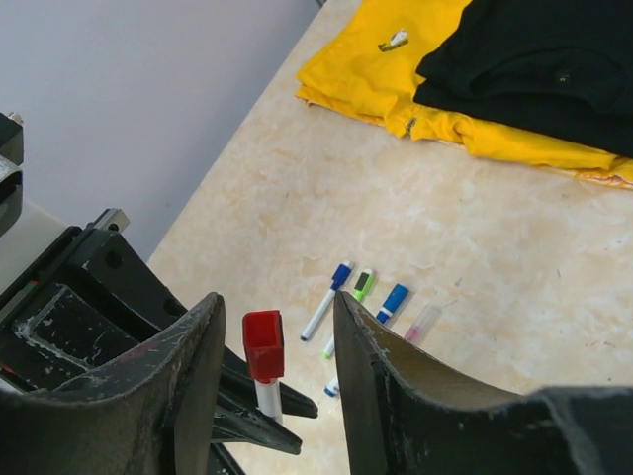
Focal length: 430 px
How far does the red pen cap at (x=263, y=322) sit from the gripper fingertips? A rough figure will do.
0.01 meters.
